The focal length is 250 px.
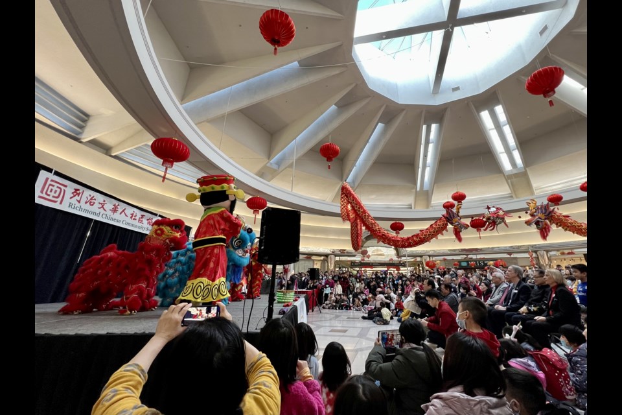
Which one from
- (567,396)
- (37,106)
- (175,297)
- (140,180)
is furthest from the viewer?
(140,180)

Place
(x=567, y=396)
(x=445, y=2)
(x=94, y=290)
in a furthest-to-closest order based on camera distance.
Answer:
(x=445, y=2), (x=94, y=290), (x=567, y=396)

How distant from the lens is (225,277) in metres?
2.69

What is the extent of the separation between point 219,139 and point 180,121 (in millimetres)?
3158

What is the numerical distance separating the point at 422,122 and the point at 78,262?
11200mm

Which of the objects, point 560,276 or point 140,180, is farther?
point 140,180

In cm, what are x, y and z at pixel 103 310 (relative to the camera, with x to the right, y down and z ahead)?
(-262, 131, 318)

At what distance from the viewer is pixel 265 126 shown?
32.4ft

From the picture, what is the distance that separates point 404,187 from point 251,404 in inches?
543

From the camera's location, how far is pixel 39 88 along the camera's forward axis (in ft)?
16.6

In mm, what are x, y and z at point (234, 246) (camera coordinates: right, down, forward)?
(-1095, 554, 3615)

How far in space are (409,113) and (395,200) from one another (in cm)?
537

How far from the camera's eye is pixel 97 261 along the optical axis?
3.12 metres

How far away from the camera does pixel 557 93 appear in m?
7.58

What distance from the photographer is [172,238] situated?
3.34m

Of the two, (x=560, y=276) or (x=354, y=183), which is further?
(x=354, y=183)

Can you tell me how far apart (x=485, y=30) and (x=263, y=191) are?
9.18m

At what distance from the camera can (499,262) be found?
1468 cm

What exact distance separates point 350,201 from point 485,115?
7547mm

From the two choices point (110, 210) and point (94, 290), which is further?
point (110, 210)

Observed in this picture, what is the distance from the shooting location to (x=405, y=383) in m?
1.64

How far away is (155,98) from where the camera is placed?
15.0 feet

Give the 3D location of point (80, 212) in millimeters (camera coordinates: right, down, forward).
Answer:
(-4946, 104, 5383)
